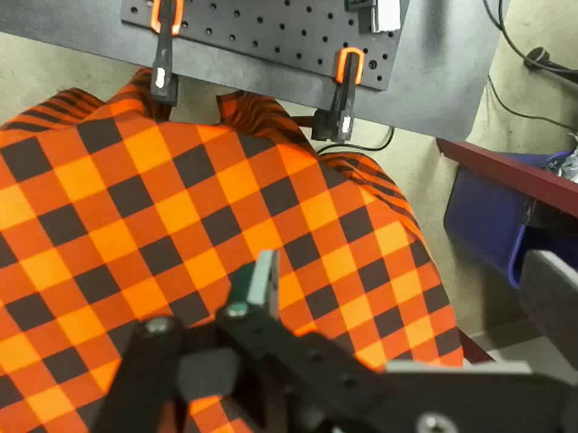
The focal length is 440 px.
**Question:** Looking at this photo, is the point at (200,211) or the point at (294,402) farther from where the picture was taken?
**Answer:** the point at (200,211)

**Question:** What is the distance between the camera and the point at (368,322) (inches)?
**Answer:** ~25.3 inches

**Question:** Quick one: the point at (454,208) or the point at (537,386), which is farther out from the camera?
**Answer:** the point at (454,208)

